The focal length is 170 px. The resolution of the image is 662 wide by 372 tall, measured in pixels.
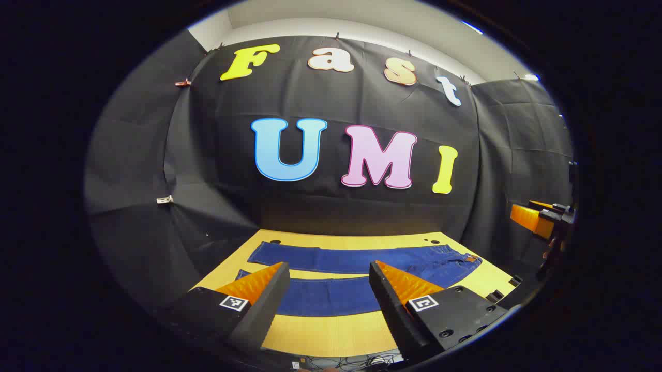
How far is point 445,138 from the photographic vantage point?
77.0 cm

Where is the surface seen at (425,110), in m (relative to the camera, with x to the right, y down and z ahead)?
(0.548, -0.514, 0.730)

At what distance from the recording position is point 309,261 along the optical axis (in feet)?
2.12

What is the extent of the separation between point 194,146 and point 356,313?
1.13m

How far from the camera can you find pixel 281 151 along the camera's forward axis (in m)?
0.74

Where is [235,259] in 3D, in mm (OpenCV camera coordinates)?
(-413, 347, 574)

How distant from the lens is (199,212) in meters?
0.73

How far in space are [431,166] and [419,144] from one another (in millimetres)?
162

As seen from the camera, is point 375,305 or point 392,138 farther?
point 392,138

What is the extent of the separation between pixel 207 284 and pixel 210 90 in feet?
3.62

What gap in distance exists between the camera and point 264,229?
2.963 ft

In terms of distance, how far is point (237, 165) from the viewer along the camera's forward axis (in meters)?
0.75

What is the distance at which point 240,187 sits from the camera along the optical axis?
2.597ft

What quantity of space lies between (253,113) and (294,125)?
0.760ft

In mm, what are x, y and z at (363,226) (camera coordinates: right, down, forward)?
(188, 236, 902)

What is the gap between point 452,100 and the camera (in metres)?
0.72

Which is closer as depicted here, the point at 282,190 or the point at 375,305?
the point at 375,305

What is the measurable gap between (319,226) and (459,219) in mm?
995

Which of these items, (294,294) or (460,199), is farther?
(460,199)

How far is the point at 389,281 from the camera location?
0.331ft

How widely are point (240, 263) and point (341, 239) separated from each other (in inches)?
21.56
